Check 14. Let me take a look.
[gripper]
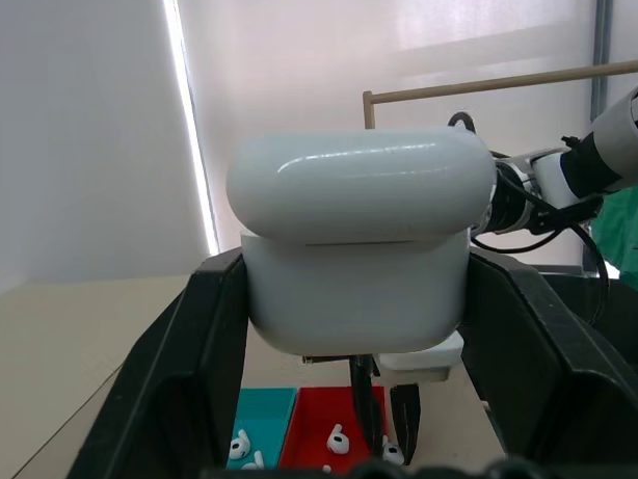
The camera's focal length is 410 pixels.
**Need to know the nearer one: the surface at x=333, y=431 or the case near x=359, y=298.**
the case near x=359, y=298

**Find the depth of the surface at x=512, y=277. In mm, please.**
77 mm

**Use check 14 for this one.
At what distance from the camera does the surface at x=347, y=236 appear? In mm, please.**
81 mm

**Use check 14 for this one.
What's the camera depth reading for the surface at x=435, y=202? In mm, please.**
75 mm

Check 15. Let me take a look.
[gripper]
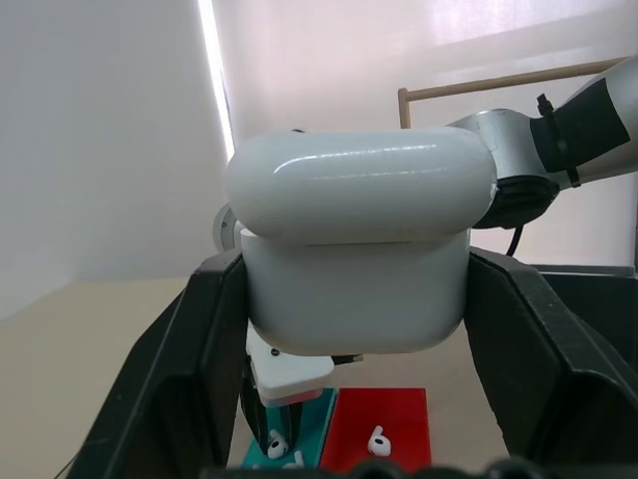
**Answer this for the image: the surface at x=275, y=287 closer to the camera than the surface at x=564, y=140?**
yes

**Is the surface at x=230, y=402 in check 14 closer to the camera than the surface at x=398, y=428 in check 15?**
yes

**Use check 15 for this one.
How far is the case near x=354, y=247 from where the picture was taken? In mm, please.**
86 mm

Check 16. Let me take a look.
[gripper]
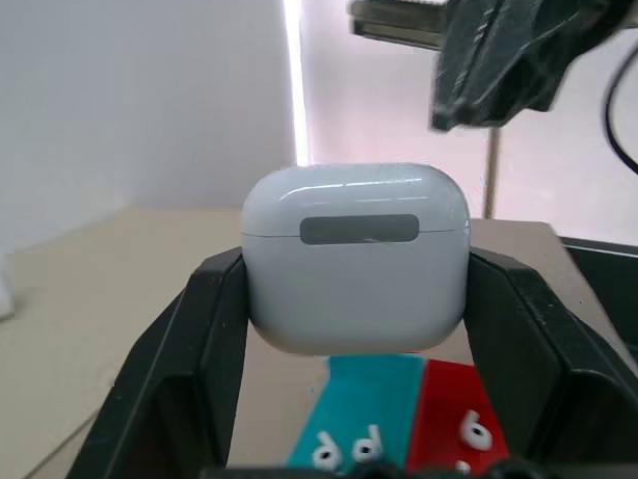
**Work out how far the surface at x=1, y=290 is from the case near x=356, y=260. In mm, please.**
518 mm

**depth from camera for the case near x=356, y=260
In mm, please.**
87 mm

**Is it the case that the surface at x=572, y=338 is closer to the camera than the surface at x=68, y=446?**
yes

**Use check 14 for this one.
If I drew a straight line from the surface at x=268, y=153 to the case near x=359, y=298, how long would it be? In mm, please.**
36 mm

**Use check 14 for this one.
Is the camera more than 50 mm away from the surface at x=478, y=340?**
yes

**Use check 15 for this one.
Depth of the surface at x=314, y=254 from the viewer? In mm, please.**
87 mm

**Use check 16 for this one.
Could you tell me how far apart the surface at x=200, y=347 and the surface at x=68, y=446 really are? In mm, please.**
286 mm

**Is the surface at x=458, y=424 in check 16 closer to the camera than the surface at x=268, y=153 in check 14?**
no

